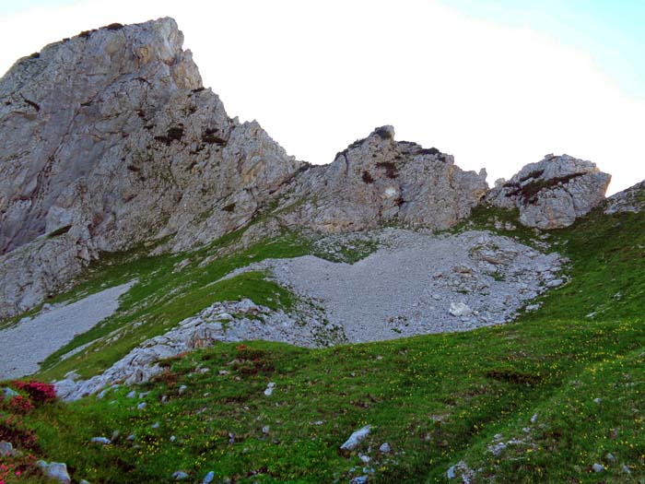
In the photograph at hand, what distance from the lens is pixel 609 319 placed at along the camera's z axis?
1272 inches

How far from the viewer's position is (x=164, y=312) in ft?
159

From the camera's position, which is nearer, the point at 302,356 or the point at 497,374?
the point at 497,374

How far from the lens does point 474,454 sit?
47.6 feet

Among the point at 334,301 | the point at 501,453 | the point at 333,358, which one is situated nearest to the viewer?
the point at 501,453

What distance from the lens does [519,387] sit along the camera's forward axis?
2014cm

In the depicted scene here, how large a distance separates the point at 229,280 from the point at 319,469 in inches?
1522

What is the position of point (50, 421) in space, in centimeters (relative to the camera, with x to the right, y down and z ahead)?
(-1127, 744, 1555)

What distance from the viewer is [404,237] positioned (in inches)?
2975

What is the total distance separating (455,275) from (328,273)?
1921 cm

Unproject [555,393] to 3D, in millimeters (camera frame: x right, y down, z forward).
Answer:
(11454, 7439, 18484)

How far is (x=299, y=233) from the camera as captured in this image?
261 feet

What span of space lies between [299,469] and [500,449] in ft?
26.0

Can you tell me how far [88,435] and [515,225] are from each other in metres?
74.2

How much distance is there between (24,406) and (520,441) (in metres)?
20.0

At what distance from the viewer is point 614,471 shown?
11562 mm

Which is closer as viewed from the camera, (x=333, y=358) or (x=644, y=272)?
(x=333, y=358)

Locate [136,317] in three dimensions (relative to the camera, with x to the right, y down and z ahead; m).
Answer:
(-27.58, 11.23, 55.78)

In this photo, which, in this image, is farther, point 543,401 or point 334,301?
point 334,301

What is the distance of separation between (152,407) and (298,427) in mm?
8348

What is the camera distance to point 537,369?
2162 cm

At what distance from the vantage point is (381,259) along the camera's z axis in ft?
218

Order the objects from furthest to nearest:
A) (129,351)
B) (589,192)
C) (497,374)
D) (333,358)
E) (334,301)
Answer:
(589,192), (334,301), (129,351), (333,358), (497,374)
